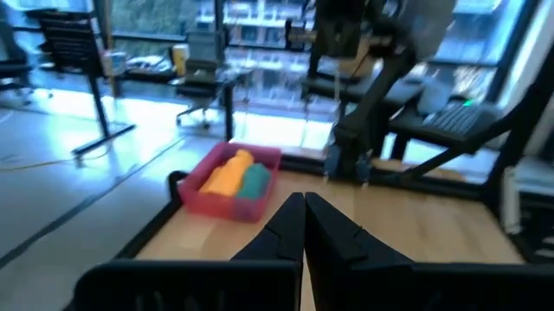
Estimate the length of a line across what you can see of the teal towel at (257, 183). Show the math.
Physical size ~ 6.3 cm
Edge pixels: (243, 178), (267, 187)
Size in the image = sqrt((267 - 243)**2 + (187 - 178)**2) = 26 px
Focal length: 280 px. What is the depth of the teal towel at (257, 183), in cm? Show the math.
Depth = focal length * physical size / size in the image = 280 * 6.3 / 26 = 67.8 cm
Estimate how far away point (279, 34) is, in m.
3.160
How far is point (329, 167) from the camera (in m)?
0.772
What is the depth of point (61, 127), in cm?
310.9
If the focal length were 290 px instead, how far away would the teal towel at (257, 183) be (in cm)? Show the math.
Depth = focal length * physical size / size in the image = 290 * 6.3 / 26 = 70.3 cm
